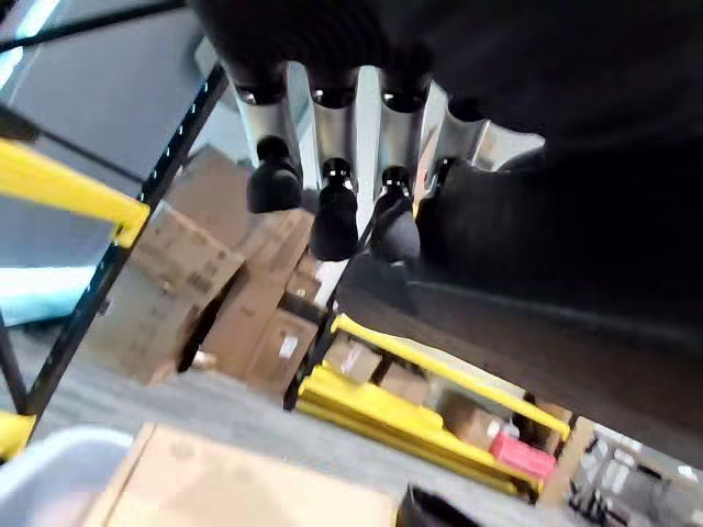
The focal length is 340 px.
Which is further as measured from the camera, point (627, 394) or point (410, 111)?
point (410, 111)

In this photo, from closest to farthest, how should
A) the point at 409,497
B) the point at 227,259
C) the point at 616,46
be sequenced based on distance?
the point at 616,46, the point at 409,497, the point at 227,259

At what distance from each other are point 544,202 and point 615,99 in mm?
25

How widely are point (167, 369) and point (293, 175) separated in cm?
150.4

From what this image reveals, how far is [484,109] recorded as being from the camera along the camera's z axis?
0.068 metres

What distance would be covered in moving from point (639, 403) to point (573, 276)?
0.110 ft

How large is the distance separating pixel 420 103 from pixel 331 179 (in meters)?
0.045

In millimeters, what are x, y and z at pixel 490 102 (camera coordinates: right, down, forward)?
(25, -34, 66)

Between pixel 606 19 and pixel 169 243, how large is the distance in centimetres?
132.5

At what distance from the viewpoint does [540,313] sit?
73mm

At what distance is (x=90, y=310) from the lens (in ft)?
2.119

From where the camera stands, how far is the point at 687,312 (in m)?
0.078

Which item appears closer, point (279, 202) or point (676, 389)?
point (676, 389)

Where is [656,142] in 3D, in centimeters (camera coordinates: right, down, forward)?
(5.1, -2.4, 6.0)

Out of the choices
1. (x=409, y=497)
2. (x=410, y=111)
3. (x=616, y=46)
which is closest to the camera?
(x=616, y=46)

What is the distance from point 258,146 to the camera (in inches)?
5.21

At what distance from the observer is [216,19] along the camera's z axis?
0.248 feet

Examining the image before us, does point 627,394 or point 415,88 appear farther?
point 415,88

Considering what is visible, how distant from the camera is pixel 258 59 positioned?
0.094m

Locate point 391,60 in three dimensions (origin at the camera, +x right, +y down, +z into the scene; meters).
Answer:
(0.007, -0.048, 0.074)

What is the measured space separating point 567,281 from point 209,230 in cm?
130.4

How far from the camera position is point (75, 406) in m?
1.008

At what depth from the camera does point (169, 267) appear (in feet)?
3.883
